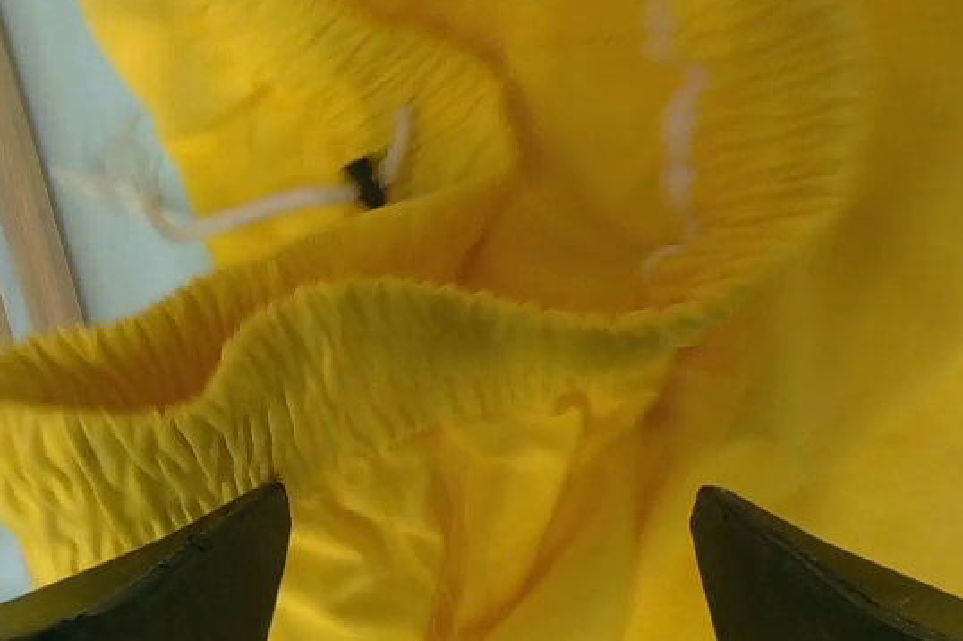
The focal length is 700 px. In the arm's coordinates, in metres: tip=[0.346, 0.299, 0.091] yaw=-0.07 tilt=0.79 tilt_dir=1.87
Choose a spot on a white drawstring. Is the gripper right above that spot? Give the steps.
White drawstring: at (102, 185)
Spot straight below the gripper: (538, 463)
Error right in the picture ≈ -0.171 m
Error up in the picture ≈ 0.085 m
Picture right, in the arm's axes = (cos(yaw), sin(yaw)) = (cos(-0.07), sin(-0.07)) = (0.998, -0.070)
Picture up, in the arm's axes = (-sin(yaw), cos(yaw)) = (0.070, 0.998)
Move = error right × picture right + error up × picture up = -0.171 × (0.998, -0.070) + 0.085 × (0.070, 0.998) = (-0.165, 0.097) m
Goal = tip + move = (0.346, 0.299) + (-0.165, 0.097) = (0.181, 0.396) m
Distance to move = √((-0.165)² + 0.097²) = 0.191 m
Lined up (within 0.02 m)? 0.191 ≥ 0.02, so no
